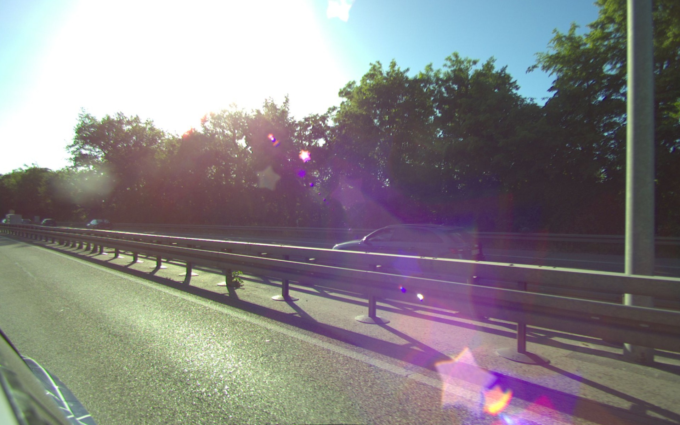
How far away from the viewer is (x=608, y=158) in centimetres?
1650

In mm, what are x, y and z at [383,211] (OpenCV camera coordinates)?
(3599, 14, 26137)

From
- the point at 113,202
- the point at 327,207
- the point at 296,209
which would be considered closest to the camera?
the point at 327,207

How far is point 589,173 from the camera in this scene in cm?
1556

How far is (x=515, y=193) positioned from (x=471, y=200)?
2.56 metres

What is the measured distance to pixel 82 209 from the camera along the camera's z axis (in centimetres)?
7023

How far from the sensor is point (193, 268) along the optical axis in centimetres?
1136

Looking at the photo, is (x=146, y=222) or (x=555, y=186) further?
(x=146, y=222)

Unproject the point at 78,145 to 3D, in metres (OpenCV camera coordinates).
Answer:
(-40.52, -10.17, 55.86)

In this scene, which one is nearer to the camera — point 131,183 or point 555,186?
point 555,186

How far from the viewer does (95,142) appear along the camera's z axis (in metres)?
54.4

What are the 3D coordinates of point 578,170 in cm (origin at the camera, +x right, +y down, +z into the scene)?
(1153, -190, 1669)

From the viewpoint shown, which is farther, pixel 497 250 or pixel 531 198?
pixel 531 198

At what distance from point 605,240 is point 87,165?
65459mm

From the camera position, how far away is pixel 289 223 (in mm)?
34402

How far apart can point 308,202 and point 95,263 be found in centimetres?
2014

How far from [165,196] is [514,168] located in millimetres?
39141

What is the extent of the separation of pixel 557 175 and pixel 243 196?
28.0 meters

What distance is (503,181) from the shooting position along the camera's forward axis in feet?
65.6

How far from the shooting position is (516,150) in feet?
56.8

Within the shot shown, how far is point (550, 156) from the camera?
1724 cm

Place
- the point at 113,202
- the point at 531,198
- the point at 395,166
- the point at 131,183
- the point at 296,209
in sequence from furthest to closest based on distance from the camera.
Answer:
the point at 113,202 → the point at 131,183 → the point at 296,209 → the point at 395,166 → the point at 531,198

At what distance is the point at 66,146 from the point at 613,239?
72.9 meters
